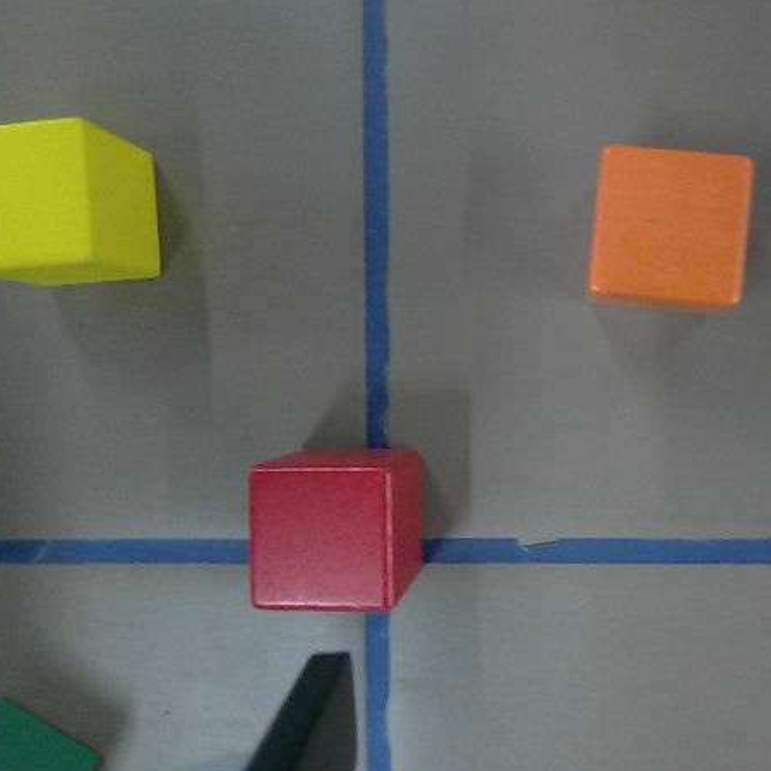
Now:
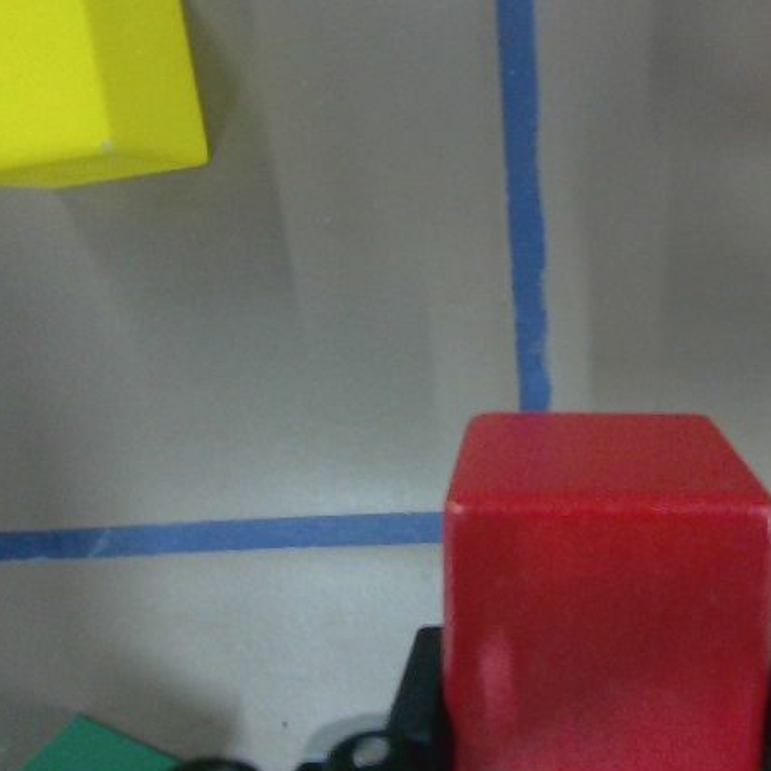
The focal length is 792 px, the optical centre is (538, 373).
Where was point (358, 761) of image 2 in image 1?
on the gripper
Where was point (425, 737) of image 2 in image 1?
on the gripper
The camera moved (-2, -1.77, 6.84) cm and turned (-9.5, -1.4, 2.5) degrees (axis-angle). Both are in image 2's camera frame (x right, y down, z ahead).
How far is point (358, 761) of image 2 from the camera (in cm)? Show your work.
In image 1: it moves with the camera, so can't triangulate
Estimated depth ≈ 10.7 cm
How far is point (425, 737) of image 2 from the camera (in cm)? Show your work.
In image 1: it moves with the camera, so can't triangulate
Estimated depth ≈ 11.7 cm
